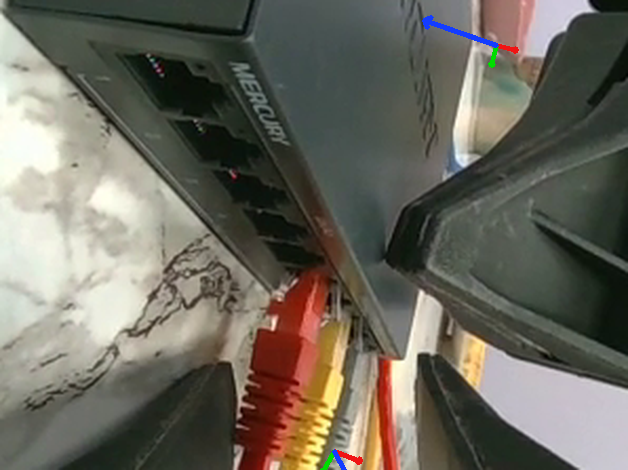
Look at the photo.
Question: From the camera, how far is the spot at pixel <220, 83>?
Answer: 88 millimetres.

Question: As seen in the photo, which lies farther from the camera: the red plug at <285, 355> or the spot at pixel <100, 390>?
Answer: The red plug at <285, 355>.

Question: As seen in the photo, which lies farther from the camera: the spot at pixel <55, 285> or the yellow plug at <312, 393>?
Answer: The yellow plug at <312, 393>.

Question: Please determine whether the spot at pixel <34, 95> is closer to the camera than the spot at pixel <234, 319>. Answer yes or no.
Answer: Yes.

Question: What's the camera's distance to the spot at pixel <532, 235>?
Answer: 180 millimetres.

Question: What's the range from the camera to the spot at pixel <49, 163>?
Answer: 94 millimetres.

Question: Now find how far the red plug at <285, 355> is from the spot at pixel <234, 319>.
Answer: 23 millimetres.

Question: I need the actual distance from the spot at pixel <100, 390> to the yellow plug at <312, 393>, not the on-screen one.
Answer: 45 millimetres.

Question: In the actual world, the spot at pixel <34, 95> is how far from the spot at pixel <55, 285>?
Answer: 23 millimetres.

